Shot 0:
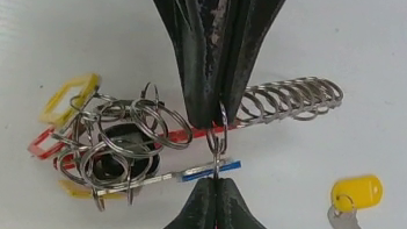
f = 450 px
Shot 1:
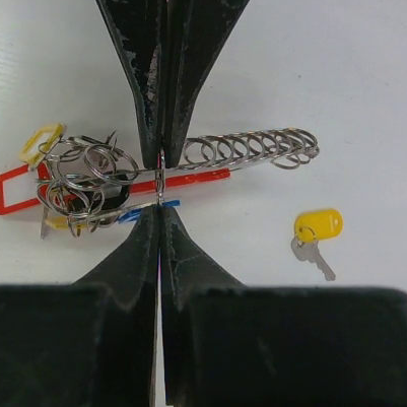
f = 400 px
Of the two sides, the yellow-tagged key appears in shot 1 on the right.
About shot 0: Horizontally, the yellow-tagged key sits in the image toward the right.
